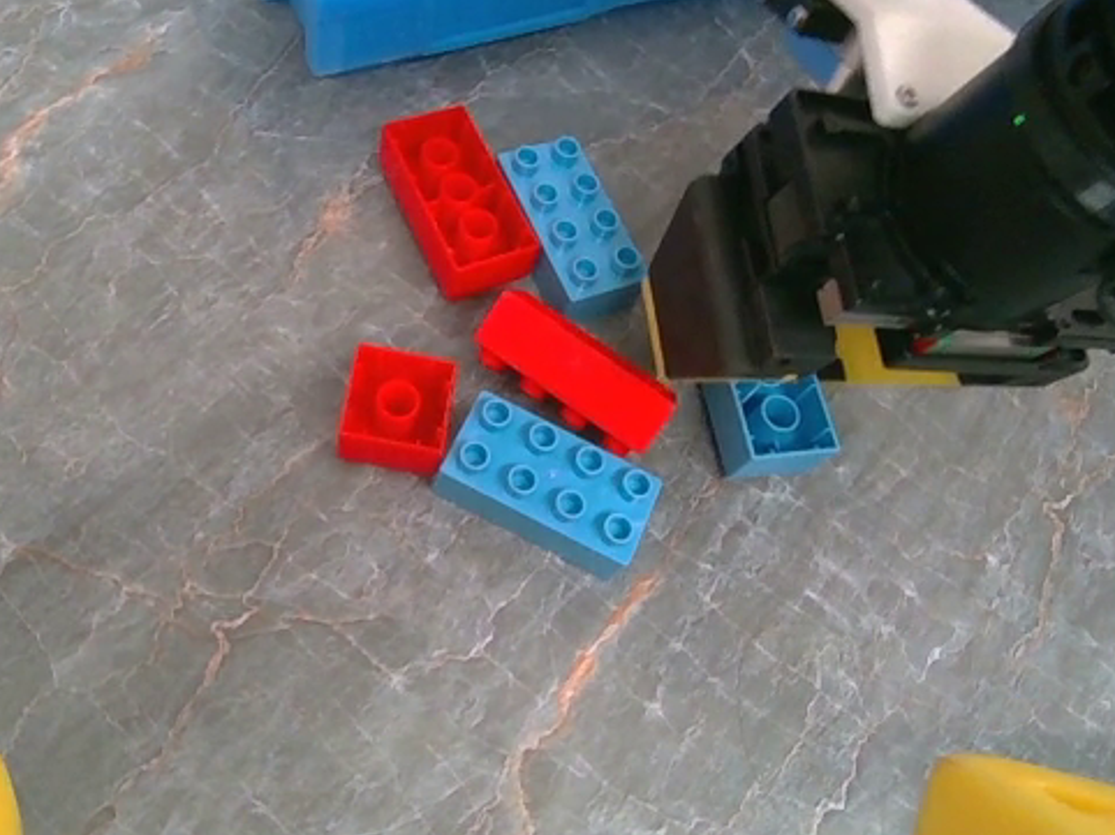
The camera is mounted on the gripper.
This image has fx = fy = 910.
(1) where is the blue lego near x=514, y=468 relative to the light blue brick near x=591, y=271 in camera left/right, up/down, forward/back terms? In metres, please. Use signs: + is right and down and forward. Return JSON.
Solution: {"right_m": -0.028, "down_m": 0.066, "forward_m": -0.034}
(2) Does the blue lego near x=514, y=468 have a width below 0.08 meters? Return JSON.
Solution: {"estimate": true}
